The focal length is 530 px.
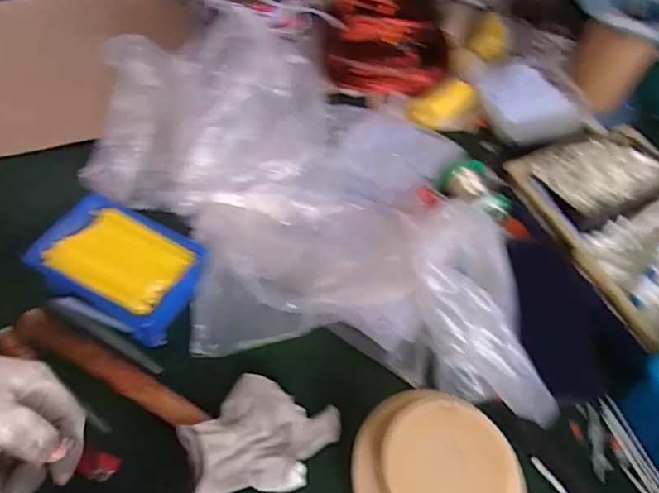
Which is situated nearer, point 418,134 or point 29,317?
point 29,317

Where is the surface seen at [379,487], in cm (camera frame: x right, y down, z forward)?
(3.4, 16.4, 37.3)

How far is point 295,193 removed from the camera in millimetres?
557

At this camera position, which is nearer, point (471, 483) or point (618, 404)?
point (471, 483)

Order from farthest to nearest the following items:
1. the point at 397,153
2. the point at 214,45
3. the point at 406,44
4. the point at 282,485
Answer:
the point at 406,44, the point at 397,153, the point at 214,45, the point at 282,485

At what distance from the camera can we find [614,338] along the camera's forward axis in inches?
23.14

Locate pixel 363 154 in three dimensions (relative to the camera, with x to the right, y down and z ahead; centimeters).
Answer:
(4.0, -10.9, 61.0)

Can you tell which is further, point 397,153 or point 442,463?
point 397,153

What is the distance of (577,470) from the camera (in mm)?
481

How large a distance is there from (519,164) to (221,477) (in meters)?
0.458

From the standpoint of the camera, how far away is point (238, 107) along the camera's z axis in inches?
19.95

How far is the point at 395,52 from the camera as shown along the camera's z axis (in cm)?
82.0

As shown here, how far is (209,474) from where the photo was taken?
16.60 inches

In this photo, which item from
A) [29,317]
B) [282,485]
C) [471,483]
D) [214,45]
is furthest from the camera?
[214,45]

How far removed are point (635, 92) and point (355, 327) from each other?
592 millimetres

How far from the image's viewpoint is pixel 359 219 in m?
0.570

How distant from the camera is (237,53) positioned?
21.26 inches

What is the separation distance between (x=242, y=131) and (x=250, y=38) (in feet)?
0.401

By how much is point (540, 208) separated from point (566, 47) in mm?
356

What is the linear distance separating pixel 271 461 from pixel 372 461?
9.7 centimetres

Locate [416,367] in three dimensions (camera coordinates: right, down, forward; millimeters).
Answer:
(84, 117, 525)

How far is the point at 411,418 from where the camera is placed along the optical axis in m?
0.365

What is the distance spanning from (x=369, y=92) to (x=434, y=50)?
13.0 centimetres
